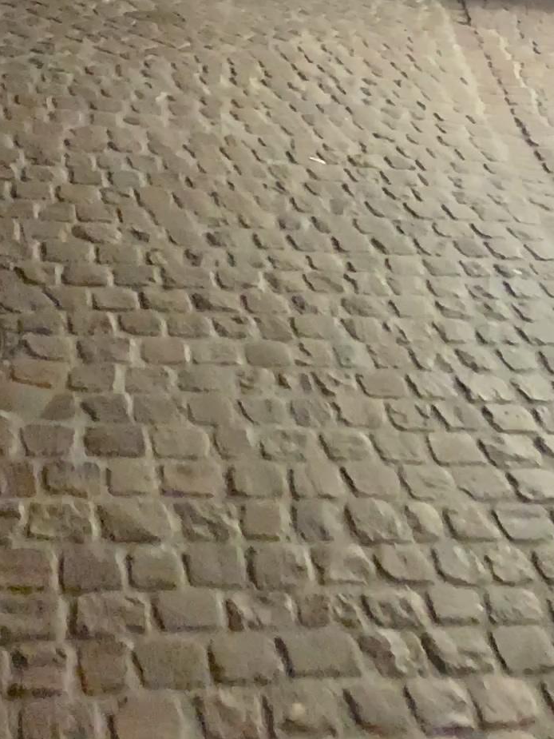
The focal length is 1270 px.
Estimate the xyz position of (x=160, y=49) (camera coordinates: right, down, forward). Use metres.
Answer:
(-0.39, -1.07, 4.24)

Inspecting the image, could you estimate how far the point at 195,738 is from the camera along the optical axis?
5.68ft

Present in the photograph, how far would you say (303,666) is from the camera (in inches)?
73.9

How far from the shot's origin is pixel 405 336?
2788mm

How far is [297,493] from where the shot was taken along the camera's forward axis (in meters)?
2.24

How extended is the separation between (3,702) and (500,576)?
2.70 feet

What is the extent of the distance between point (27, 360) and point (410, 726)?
3.58ft

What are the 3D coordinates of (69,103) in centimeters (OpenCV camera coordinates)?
(-60, -77, 370)

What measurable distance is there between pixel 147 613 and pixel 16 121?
6.47 ft

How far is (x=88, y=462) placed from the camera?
223 cm

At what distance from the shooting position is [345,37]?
4689 mm

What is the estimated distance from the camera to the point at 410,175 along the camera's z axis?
3.63 metres

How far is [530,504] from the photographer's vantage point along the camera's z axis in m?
2.30

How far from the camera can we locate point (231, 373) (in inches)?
101

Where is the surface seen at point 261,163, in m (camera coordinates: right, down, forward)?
(-0.04, -0.57, 3.54)
